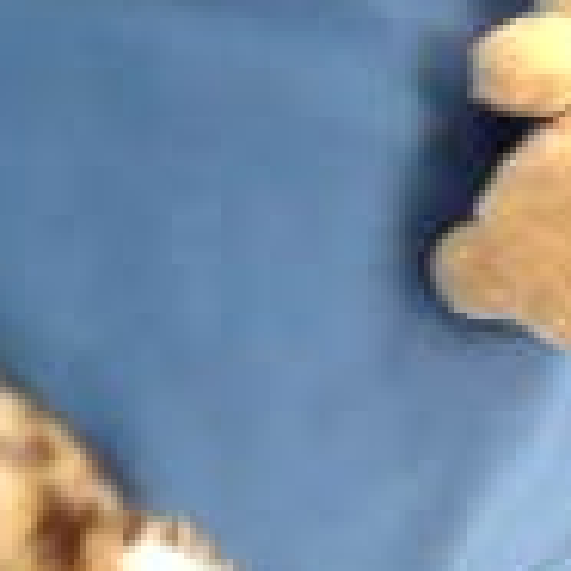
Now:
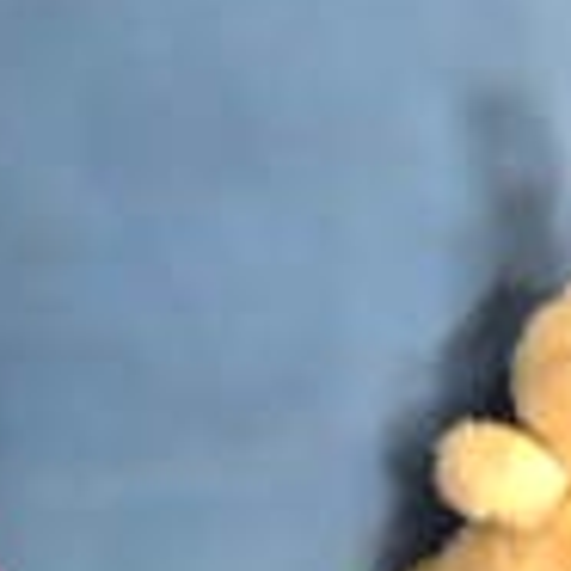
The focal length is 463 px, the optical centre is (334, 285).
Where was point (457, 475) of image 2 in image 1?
[497, 65]
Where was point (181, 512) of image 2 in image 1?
[216, 33]
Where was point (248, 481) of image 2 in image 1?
[289, 29]
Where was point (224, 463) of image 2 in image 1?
out of view
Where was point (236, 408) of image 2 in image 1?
out of view
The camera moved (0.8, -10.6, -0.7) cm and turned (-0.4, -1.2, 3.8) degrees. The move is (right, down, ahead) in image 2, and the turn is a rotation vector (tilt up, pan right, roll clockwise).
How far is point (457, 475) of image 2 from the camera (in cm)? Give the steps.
Match in image 1: (497, 65)
Lens distortion: too large to triangulate
Depth ≈ 11.1 cm
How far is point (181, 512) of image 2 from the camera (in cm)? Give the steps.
Match in image 1: (216, 33)
Lens distortion: too large to triangulate
Depth ≈ 9.8 cm
